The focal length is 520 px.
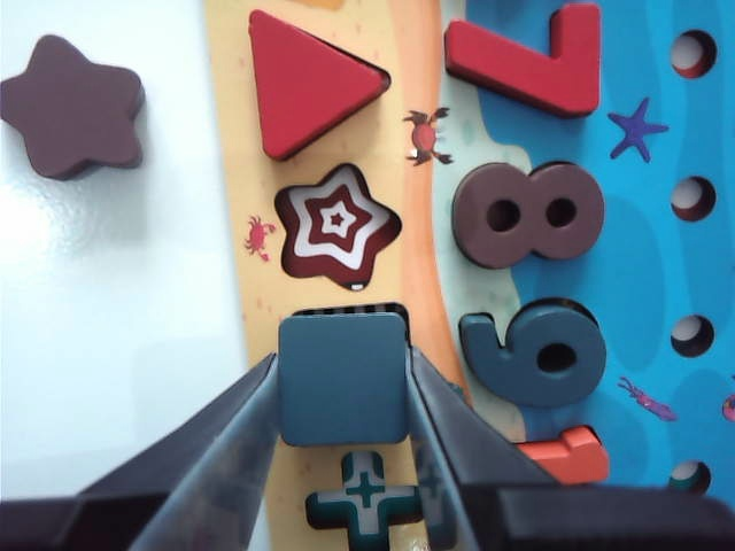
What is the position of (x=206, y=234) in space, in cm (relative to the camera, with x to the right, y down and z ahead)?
(-4.8, -1.1, 14.9)

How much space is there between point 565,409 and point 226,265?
10.8 centimetres

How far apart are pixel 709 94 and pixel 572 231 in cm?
5.1

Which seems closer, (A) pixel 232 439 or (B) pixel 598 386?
(A) pixel 232 439

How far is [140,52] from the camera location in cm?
14.1

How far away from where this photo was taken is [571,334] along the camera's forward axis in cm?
14.4

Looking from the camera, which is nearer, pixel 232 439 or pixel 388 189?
pixel 232 439

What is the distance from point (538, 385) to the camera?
147 millimetres

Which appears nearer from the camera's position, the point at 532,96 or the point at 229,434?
the point at 229,434

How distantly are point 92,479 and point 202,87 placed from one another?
121 millimetres

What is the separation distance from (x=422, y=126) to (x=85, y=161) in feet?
0.287

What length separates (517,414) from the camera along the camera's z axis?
0.157m

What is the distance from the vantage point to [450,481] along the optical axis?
0.065m

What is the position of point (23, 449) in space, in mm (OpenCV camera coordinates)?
(-106, 53, 158)

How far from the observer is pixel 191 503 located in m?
0.065

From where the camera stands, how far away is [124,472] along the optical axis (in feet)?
0.219

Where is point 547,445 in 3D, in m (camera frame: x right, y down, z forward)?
(0.051, 0.051, 0.156)

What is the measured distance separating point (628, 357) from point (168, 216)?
0.139m

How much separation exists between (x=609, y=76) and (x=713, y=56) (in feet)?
0.092

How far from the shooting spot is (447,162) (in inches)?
5.66

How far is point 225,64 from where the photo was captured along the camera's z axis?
5.53 inches
